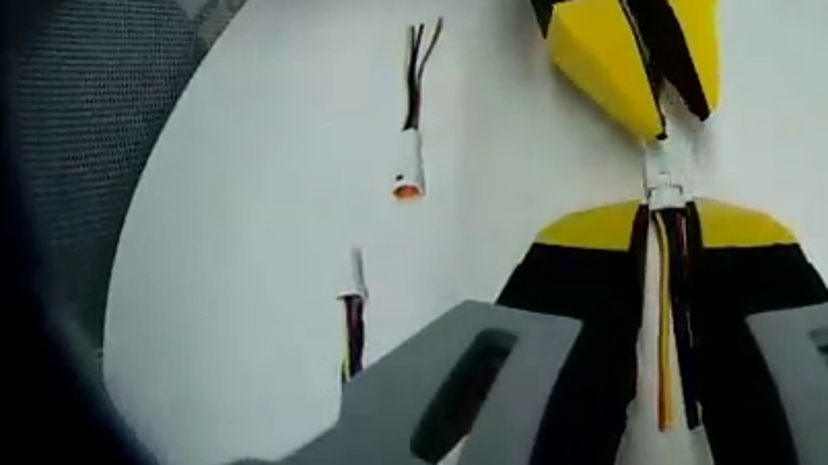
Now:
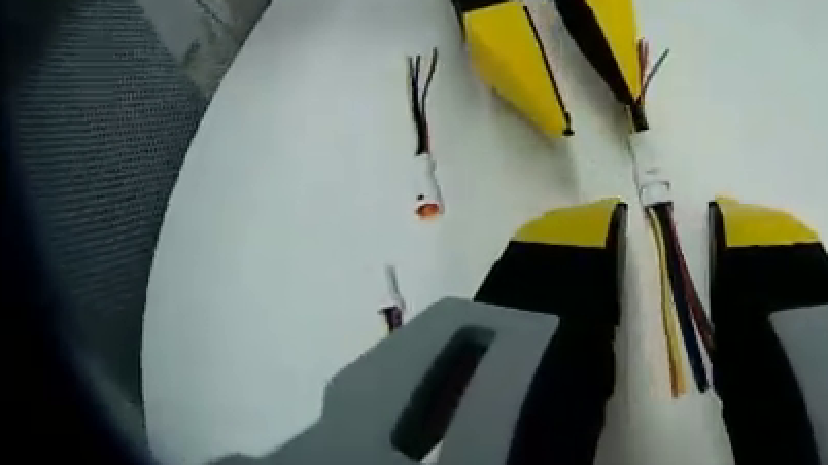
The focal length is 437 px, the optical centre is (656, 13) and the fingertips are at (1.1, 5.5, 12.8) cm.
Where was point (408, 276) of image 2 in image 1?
[375, 263]
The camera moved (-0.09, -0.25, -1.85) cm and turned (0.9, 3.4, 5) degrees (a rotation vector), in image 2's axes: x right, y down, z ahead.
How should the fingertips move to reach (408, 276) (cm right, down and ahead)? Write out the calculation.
Same point in image 1: (375, 263)
Lens distortion: too large to triangulate
Estimated depth ~ 11.2 cm
Right of the camera ~ -8.6 cm
Down from the camera ~ 9.1 cm
Offset = (right, down, depth) - fingertips = (-8.6, 9.1, 11.2) - (1.1, 5.5, 12.8) = (-9.7, 3.6, -1.6) cm
Between the fingers? no
